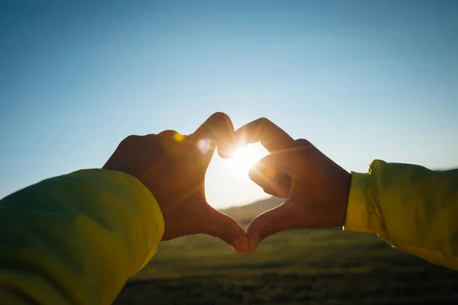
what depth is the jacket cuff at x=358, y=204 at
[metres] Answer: It's roughly 0.621 m from the lens.
